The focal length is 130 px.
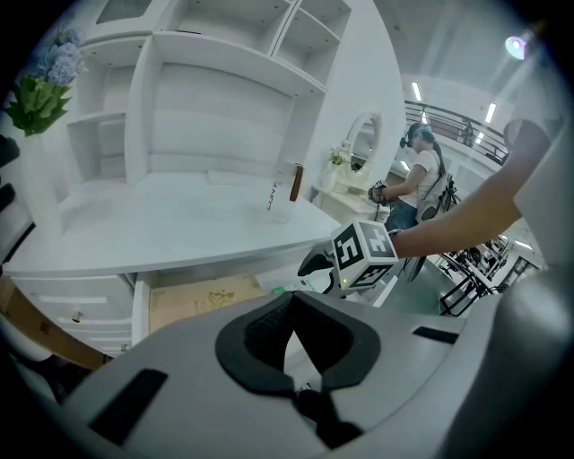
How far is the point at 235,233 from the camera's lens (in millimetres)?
273

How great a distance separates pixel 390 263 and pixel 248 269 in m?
0.33

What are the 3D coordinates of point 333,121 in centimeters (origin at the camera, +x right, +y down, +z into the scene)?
(32.9, -78.7, 82.2)

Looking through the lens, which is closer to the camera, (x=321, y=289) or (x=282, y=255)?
(x=321, y=289)

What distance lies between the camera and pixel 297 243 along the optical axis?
0.32 meters

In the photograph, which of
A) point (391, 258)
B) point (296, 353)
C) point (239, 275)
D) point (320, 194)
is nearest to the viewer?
point (391, 258)

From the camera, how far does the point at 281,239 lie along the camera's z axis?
30.2cm

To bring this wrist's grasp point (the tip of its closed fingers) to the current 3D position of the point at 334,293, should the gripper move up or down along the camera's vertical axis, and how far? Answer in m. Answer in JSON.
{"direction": "down", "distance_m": 0.061}

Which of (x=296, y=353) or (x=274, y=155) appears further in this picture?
(x=274, y=155)

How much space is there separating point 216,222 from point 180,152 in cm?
52.3

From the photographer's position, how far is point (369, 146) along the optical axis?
124.2 centimetres

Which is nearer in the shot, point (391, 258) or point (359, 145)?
point (391, 258)

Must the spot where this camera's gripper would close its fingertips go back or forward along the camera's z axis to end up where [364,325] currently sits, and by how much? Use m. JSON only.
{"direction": "back", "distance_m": 0.058}

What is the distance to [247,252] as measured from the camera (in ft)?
0.80

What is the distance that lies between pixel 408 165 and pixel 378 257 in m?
4.79

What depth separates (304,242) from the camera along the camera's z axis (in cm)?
32.9

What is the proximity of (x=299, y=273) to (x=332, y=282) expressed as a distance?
0.325 ft

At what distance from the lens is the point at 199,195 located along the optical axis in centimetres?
36.6

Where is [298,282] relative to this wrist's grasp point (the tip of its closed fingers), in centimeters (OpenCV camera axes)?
(1.7, 9.4, 23.3)

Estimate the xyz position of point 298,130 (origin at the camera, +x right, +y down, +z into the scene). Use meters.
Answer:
(0.050, -0.512, 0.621)

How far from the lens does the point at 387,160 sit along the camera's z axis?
4.864 feet

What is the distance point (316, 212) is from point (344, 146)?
0.86 m

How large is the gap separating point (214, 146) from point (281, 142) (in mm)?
378

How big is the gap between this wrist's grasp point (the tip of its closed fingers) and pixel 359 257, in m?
0.09

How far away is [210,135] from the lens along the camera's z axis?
20.55 inches

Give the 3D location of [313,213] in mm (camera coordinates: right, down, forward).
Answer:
(94, -52, 504)

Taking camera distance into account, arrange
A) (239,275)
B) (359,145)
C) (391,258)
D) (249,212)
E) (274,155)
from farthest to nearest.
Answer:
(359,145) → (274,155) → (249,212) → (239,275) → (391,258)
